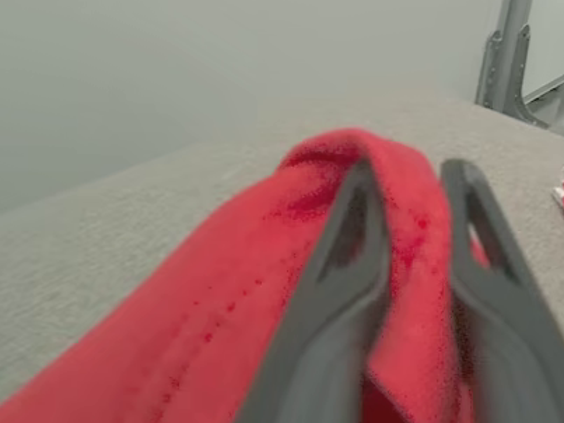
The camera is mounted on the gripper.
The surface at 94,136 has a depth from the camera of 68.4 cm.
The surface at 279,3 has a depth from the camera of 75.6 cm.
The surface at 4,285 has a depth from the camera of 29.2 cm.
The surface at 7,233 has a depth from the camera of 32.5 cm.
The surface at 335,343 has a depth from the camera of 7.3 cm.
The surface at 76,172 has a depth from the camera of 68.8 cm.
